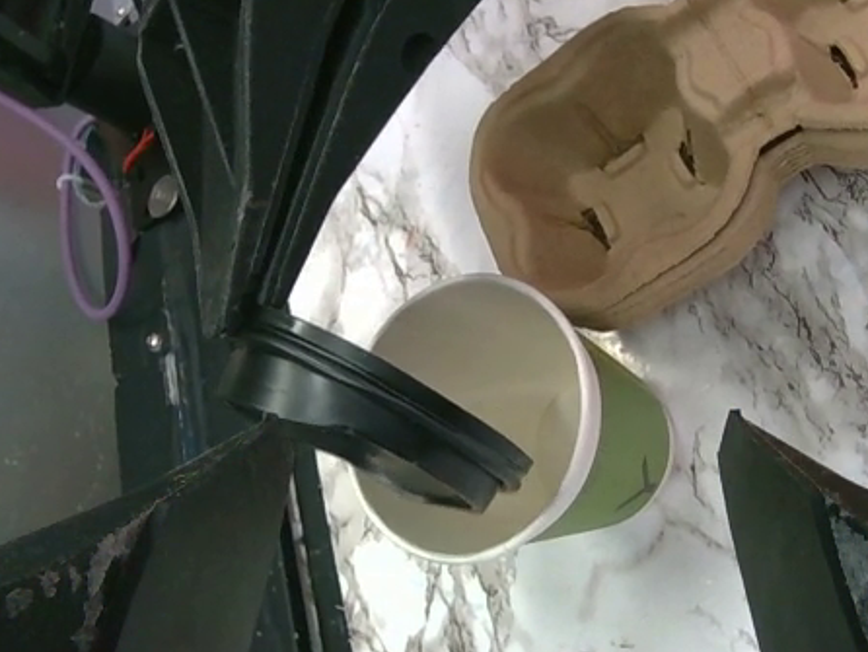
Please tell me how long the black lid is. (in cm) Round it. 7
Report the depth value at the paper cup at <481, 339>. (in cm) Round it. 25
